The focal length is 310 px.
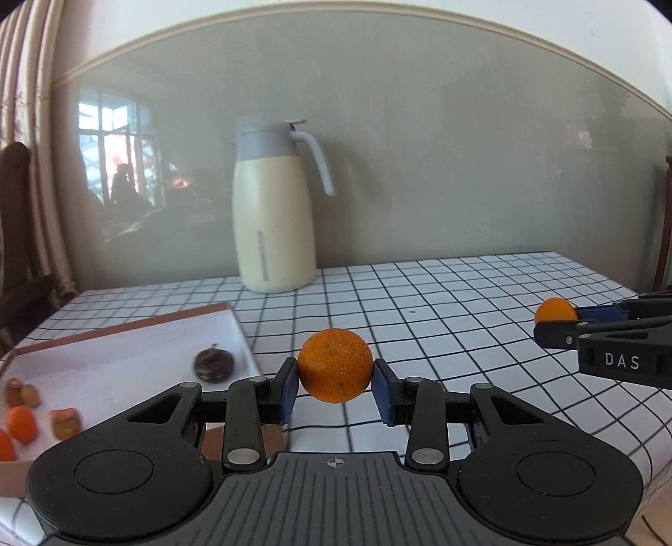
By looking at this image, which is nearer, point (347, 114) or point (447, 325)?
point (447, 325)

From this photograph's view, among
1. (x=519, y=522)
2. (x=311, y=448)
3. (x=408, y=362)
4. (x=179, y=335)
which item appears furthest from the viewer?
(x=179, y=335)

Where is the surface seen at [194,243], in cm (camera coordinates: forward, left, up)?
(60.5, 29.5, 9.7)

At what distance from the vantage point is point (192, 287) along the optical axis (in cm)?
55.4

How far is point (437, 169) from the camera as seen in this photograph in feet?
1.945

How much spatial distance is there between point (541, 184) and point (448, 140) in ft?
0.904

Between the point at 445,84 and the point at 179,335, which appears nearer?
the point at 179,335

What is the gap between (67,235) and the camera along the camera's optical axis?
55.7 cm

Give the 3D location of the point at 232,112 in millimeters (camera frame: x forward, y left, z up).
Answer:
(520, 201, 347)

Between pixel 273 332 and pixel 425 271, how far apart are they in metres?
0.310

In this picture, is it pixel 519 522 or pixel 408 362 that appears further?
pixel 408 362

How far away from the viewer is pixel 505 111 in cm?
55.2

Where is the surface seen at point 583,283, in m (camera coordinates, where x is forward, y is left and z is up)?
(0.459, -0.467, 0.013)

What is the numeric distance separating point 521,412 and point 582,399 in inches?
9.38

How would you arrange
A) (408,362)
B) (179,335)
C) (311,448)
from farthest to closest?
(179,335) > (408,362) > (311,448)

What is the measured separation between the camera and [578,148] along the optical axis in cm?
58.7

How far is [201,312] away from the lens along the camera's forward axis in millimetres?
358

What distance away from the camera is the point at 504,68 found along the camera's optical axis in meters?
0.512

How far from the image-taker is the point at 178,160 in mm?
541

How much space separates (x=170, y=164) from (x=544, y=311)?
2.169 ft

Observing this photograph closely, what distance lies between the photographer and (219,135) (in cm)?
53.4

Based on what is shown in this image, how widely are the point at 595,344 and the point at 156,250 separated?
2.356ft

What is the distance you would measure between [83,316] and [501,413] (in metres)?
0.638
